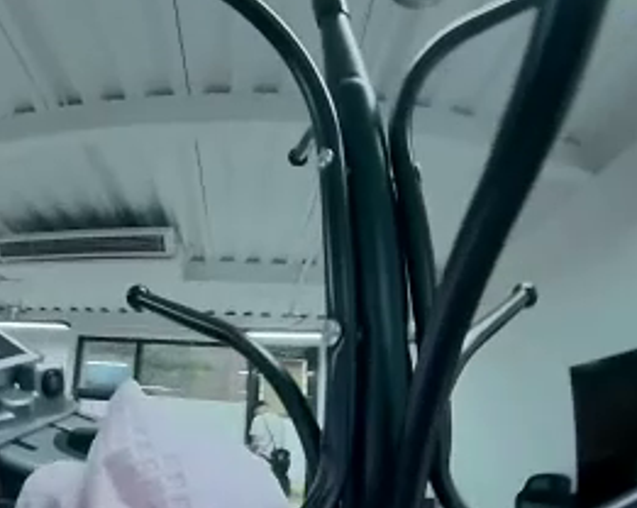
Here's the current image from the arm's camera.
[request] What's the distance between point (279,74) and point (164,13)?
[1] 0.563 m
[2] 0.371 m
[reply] [1]
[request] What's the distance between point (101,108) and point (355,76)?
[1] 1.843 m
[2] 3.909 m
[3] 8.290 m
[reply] [1]
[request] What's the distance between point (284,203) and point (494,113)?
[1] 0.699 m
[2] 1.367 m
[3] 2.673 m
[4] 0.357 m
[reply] [2]
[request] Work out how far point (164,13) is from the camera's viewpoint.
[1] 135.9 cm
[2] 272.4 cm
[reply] [1]
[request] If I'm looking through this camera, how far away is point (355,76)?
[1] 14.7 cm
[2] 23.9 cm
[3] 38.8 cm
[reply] [2]
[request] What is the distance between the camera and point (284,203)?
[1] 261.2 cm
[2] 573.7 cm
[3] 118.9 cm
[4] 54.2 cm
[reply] [1]
